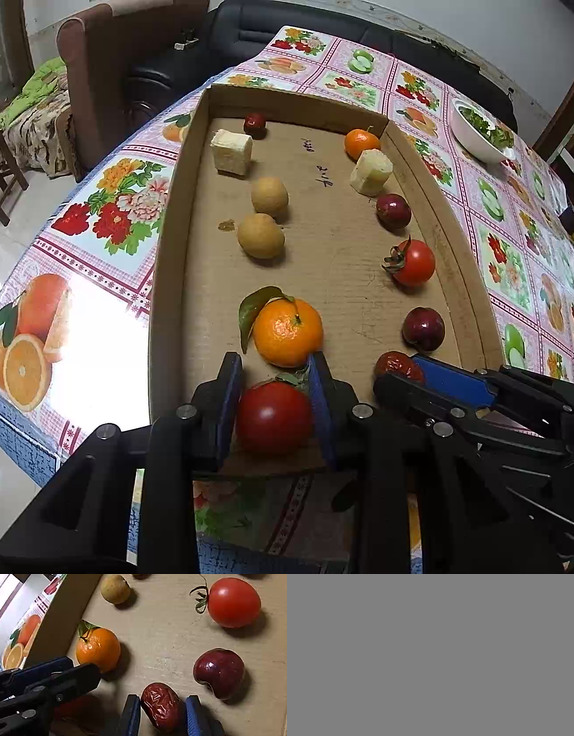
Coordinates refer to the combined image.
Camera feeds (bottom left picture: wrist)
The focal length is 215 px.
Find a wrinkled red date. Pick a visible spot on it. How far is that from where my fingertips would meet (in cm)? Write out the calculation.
Where the fingertips would meet: pixel (162, 705), depth ≈ 12.9 cm
Wrinkled red date: pixel (162, 711), depth ≈ 11.2 cm
Ahead = object depth - fingertip depth = 11.2 - 12.9 = -1.7 cm
Right of the fingertips ≈ 0.0 cm
Down from the fingertips ≈ -0.1 cm
Distance = √(ahead² + right² + down²) = √((-1.7)² + 0.0² + (-0.1)²) = 1.7 cm
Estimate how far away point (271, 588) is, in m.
0.145
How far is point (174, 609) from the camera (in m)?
0.167
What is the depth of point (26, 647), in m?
0.232
